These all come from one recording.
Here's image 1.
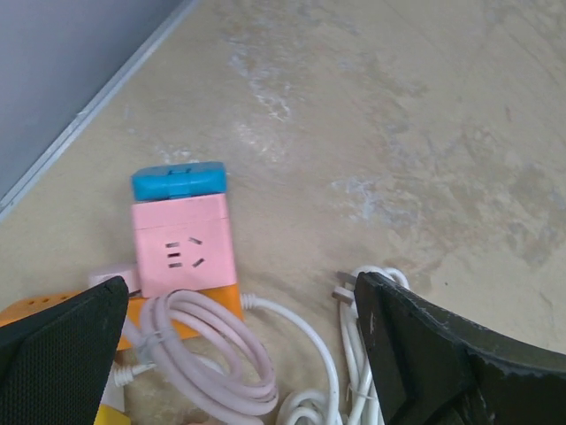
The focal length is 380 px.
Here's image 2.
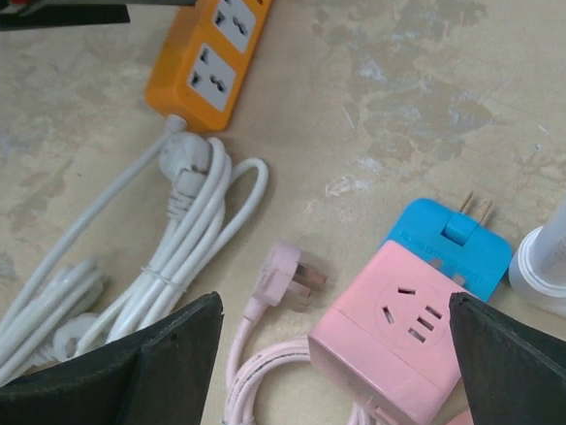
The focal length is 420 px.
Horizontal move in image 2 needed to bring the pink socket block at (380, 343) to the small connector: left.
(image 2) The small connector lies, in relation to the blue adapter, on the left side of it in the image.
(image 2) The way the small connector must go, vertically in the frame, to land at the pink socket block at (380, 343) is down.
